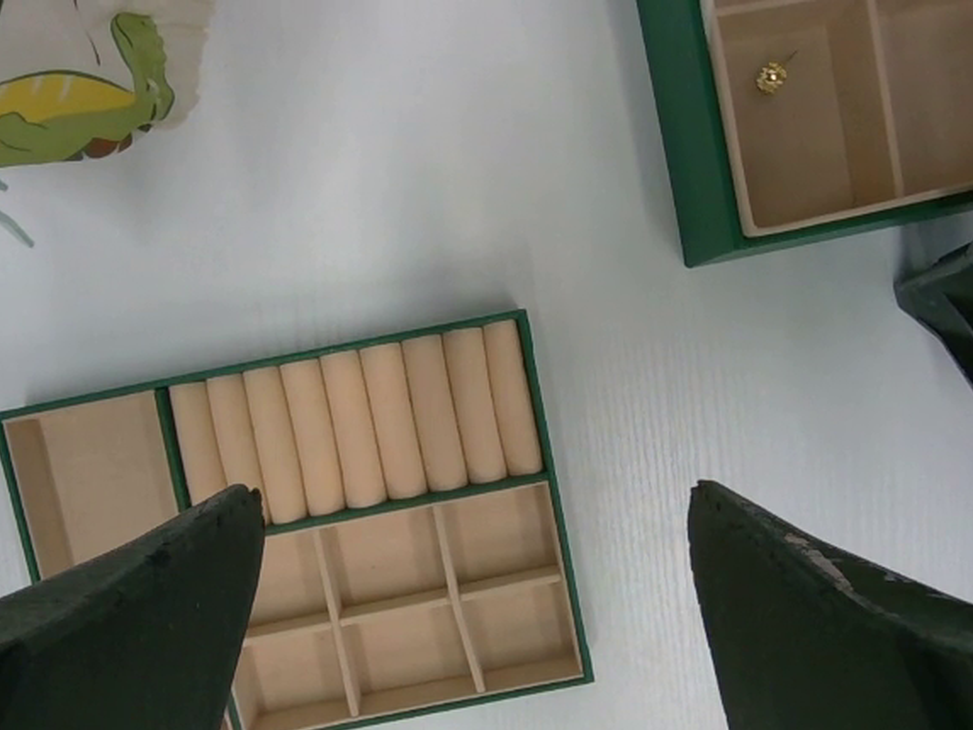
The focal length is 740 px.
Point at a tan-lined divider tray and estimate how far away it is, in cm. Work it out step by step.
Location: (432, 623)
Edges: (376, 516), (415, 708)
Span in the image = √((415 - 376)² + (708 - 516)²) = 196 px
Real span ≈ 8.1 cm
Distance = focal length × real span / span in the image = 740 × 8.1 / 196 = 30.6 cm
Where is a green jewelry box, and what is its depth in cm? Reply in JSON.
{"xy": [382, 433], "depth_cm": 29.3}
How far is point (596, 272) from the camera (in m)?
0.308
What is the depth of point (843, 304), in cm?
31.1
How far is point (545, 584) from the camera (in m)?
0.311
